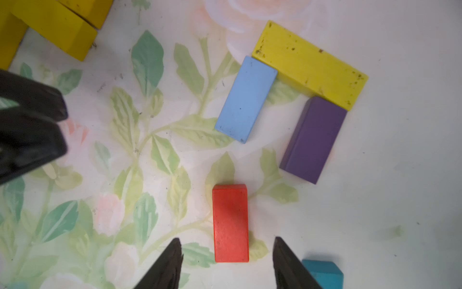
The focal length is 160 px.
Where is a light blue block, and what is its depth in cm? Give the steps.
Pixel: (245, 99)
Opposite edges: (229, 92), (262, 107)
Apparent size = √((262 − 229)² + (107 − 92)²) = 36 px
Real size ≈ 2.8 cm
Depth = focal length × real size / apparent size = 160 × 2.8 / 36 = 12.4 cm
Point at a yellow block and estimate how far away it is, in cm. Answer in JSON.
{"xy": [310, 64], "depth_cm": 12.6}
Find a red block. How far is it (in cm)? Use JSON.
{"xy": [231, 222], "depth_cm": 13.3}
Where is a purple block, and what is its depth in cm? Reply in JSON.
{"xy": [313, 140], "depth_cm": 12.9}
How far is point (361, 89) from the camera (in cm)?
12.5
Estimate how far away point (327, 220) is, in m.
0.146
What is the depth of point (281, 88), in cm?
14.2
